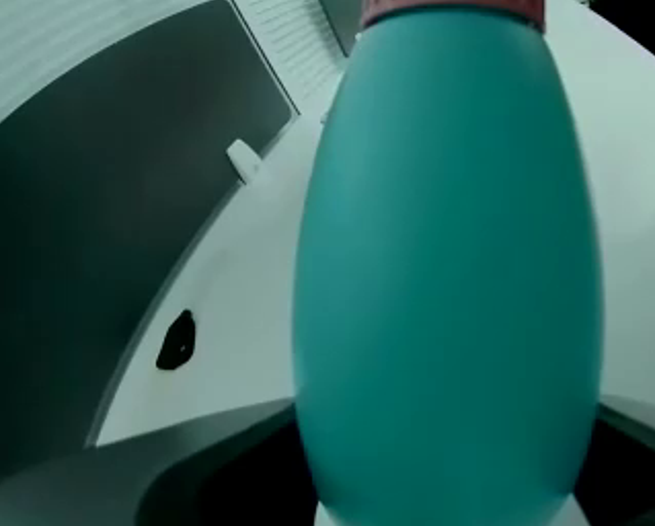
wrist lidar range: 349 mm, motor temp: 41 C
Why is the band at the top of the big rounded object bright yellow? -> It isn't yellow, the band at the top is a dull reddish-brown.
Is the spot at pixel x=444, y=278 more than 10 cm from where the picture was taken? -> no
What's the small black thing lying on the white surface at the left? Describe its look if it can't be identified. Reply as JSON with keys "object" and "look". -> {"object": "unidentified", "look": "small, black, irregular shape with a pointed top"}
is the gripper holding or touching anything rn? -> There's a big smooth rounded object right between the dark gripper parts, but the photo doesn't clearly show whether it's actually gripped.
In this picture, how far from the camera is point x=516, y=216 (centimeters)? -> 4.7
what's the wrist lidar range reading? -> The wrist lidar range reads 349 mm.
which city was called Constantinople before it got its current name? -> Istanbul was formerly called Constantinople.
